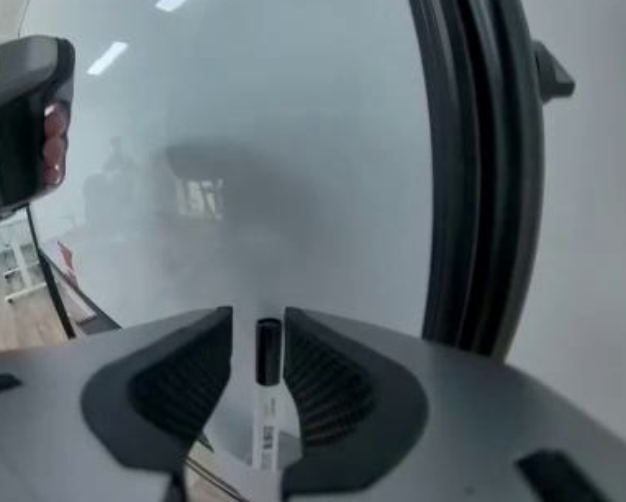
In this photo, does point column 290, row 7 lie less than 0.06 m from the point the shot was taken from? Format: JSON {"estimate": false}
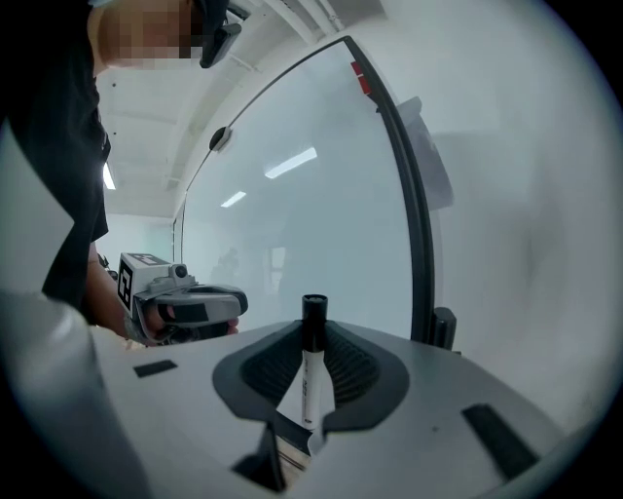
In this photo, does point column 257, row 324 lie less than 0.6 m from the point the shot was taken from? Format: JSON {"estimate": true}
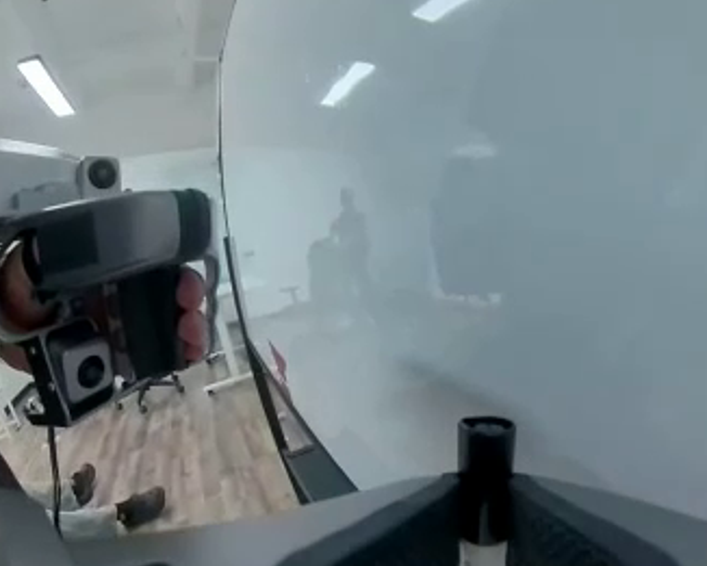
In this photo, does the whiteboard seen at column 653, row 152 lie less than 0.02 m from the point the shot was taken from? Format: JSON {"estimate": false}
